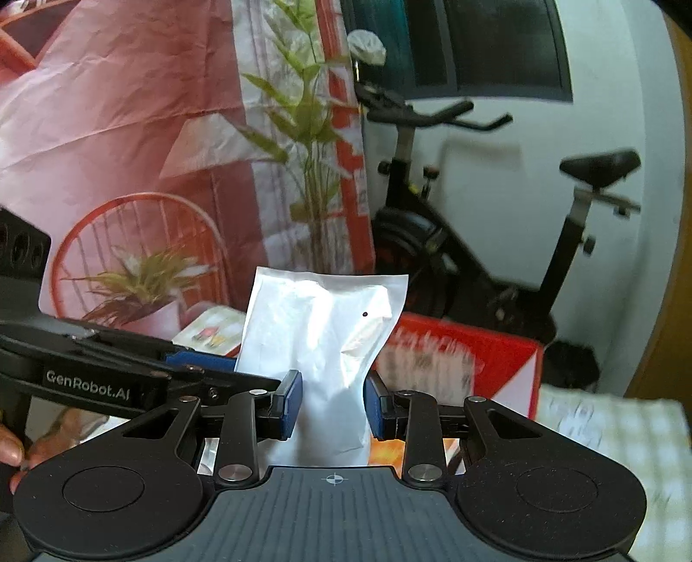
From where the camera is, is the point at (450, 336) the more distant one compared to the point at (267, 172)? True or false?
False
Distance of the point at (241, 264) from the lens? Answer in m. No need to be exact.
0.76
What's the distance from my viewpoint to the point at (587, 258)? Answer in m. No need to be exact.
0.87
